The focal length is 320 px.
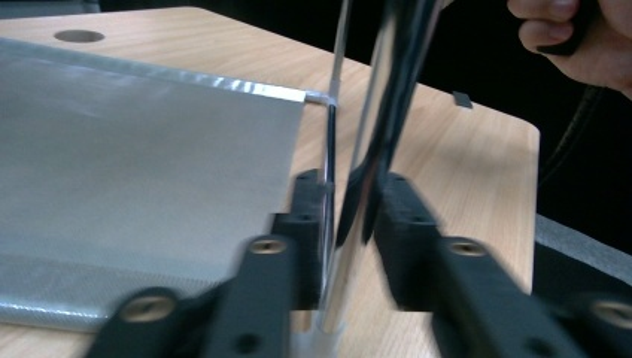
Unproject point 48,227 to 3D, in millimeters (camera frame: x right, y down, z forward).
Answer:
(-137, 25, 165)

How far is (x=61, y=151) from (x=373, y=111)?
0.760 feet

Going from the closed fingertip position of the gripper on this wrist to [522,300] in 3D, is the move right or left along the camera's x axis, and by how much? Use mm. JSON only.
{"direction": "right", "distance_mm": 25}

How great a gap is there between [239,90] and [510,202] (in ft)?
0.903

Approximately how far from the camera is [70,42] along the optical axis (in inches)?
14.20

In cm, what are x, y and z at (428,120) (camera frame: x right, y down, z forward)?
(12.8, -6.7, 36.6)

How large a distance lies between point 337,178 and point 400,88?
181 mm

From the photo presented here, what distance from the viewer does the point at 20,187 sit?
0.182 m

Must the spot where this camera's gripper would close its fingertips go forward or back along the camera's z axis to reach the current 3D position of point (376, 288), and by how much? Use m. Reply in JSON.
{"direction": "forward", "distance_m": 0.059}

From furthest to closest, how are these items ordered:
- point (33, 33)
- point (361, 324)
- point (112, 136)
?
point (33, 33)
point (112, 136)
point (361, 324)

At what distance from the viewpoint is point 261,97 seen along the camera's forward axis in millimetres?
336

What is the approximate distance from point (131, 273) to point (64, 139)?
0.446 ft

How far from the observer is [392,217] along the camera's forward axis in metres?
0.080

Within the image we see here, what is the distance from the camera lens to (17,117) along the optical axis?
0.766 feet

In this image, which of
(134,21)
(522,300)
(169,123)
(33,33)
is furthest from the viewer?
(134,21)

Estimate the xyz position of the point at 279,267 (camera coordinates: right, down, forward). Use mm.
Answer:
(-7, 18, 64)

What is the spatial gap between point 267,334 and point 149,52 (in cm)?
41.6

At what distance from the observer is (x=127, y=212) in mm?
182

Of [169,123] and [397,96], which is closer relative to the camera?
[397,96]

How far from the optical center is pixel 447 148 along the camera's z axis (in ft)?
1.043

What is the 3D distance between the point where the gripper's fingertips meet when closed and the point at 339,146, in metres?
0.174

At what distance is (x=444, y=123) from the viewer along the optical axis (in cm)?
36.9

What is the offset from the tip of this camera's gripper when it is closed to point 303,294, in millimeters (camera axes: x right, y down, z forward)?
(-14, 22, -31)

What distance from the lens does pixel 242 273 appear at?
6.2cm

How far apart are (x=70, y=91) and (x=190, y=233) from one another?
20.2 cm

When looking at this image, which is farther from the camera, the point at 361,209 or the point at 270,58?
the point at 270,58

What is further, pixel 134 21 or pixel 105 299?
pixel 134 21
